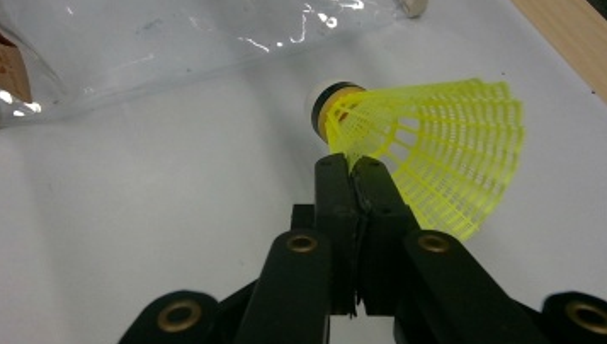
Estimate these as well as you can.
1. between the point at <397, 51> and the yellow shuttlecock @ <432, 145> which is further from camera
The point at <397, 51>.
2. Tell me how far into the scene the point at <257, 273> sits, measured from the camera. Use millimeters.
159 millimeters.
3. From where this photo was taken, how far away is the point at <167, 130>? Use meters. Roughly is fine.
0.18 meters.
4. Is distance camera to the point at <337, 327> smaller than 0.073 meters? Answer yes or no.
No.
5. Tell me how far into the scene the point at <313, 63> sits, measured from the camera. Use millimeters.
207 millimeters.
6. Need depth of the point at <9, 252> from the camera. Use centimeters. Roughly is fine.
15 centimeters.
